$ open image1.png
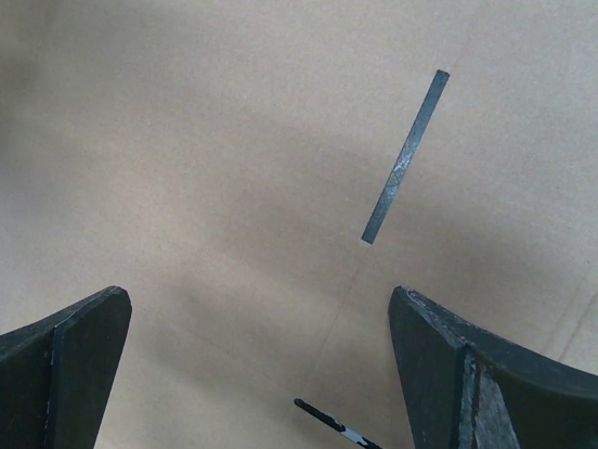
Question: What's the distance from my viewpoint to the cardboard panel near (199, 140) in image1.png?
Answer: Approximately 17.8 cm.

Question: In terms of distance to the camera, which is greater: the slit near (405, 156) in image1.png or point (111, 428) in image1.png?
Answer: Point (111, 428) in image1.png is farther.

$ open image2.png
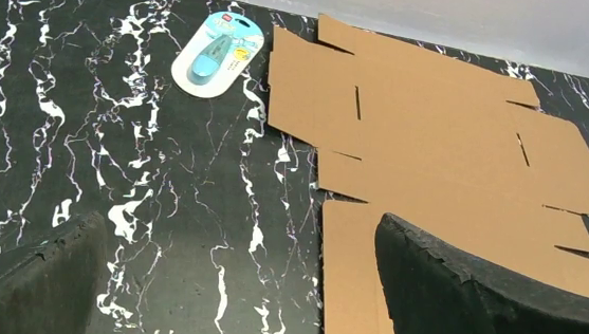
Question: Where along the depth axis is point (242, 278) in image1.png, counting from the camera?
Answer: Close to 17.1 cm.

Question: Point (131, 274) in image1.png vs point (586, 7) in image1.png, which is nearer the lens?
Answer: Point (586, 7) in image1.png is nearer the lens.

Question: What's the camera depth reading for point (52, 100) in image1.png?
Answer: Maybe 20.0 cm.

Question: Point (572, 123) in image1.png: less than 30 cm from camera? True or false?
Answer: true

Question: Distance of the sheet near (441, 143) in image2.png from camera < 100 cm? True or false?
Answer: true

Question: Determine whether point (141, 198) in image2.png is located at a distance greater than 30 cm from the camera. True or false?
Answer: true

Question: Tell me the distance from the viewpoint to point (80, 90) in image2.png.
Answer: I'd estimate 45.5 cm.

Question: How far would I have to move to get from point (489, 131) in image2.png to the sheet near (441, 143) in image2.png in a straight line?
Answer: My estimate is 9.7 cm.

